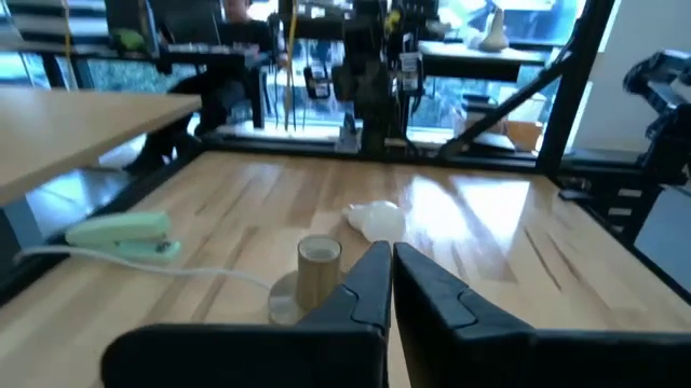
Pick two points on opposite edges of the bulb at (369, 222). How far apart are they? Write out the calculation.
True span ≈ 8.0 cm
Edges: (348, 222), (404, 222)
Span in the image = 404 - 348 = 56 px
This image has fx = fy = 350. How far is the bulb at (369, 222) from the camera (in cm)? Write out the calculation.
Depth = focal length × true span / span in the image = 350 × 8.0 / 56 = 50.0 cm
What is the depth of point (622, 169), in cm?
73.4
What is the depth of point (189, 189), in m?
0.596
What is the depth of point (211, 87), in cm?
222.3
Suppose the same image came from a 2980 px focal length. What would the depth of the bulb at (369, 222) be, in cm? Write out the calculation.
Depth = focal length × true span / span in the image = 2980 × 8.0 / 56 = 425.7 cm
